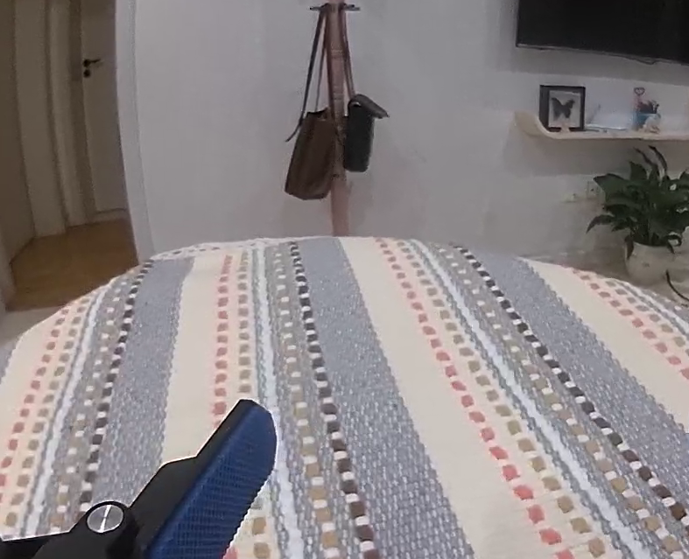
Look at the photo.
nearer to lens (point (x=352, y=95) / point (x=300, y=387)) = Point (x=300, y=387)
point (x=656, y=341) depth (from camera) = 0.9 feet
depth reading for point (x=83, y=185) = 10.1 feet
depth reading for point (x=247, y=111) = 5.6 feet
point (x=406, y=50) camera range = 5.5 feet
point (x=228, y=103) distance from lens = 5.5 feet
